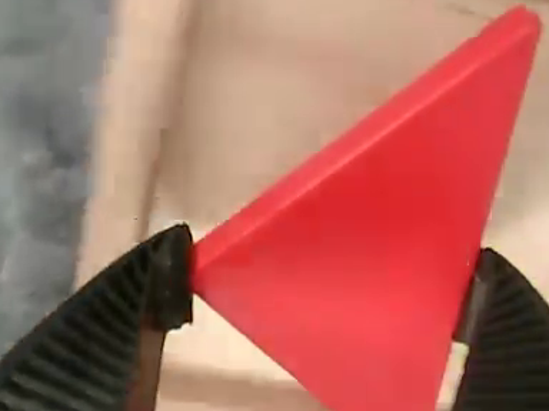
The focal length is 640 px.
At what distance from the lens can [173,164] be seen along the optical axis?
0.12 meters

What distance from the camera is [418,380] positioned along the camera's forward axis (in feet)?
0.42

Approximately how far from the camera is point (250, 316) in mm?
117

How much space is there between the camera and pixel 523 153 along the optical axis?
0.399 ft

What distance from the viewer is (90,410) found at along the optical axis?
0.281 ft

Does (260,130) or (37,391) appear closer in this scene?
(37,391)

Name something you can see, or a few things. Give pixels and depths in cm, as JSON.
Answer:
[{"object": "red triangle", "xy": [366, 239], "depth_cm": 10.9}, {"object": "tray", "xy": [145, 52], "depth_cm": 10.8}]

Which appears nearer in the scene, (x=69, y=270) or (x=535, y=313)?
(x=535, y=313)

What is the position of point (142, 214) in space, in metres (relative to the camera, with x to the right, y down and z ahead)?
(-0.026, 0.002, 0.126)

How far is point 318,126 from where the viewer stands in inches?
4.70

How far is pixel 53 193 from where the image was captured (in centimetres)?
12.9

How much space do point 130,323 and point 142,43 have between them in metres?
0.05

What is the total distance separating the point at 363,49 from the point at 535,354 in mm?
56

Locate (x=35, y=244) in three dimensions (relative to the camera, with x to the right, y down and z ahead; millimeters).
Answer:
(-50, 8, 135)

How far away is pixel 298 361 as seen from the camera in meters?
0.12

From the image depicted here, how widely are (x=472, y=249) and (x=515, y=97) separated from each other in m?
0.03

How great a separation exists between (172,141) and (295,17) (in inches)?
1.30

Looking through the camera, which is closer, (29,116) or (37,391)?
(37,391)
